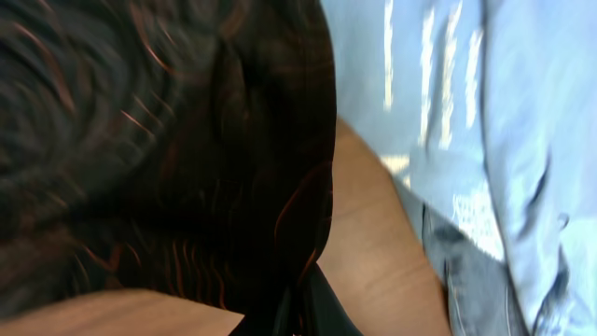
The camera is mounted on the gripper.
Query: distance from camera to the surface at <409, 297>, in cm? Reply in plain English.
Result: That's 35.0 centimeters.
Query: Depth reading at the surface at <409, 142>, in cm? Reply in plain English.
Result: Its depth is about 27.8 centimeters.
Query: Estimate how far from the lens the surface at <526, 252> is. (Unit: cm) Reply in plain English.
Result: It's about 26.2 centimeters away.
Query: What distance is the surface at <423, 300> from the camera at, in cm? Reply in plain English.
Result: Maybe 35.2 centimeters.
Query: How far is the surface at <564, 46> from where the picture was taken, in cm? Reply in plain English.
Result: Roughly 23.4 centimeters.
